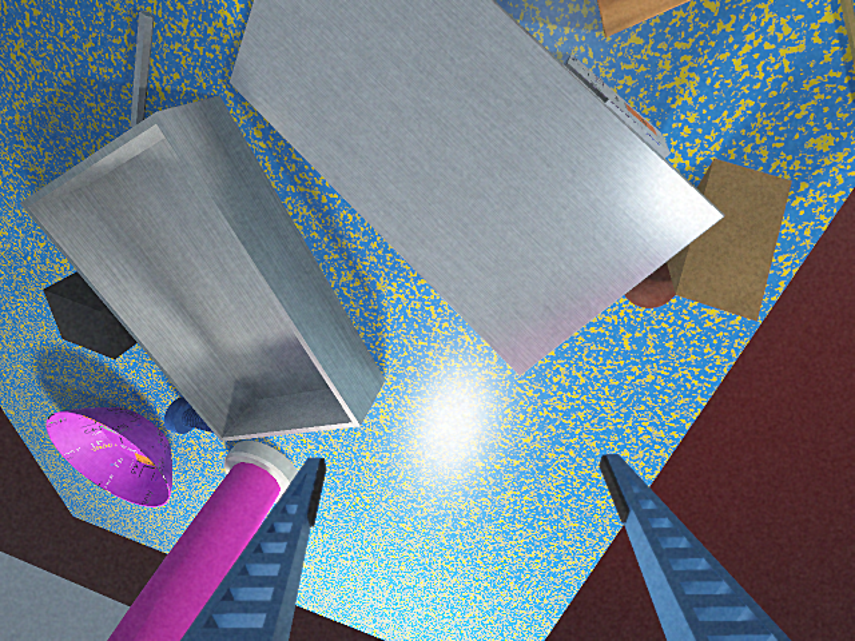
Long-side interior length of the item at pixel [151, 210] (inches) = 9.4
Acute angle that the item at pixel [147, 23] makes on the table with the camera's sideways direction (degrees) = 61
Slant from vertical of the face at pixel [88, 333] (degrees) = 90
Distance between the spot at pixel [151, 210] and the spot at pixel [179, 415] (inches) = 9.1
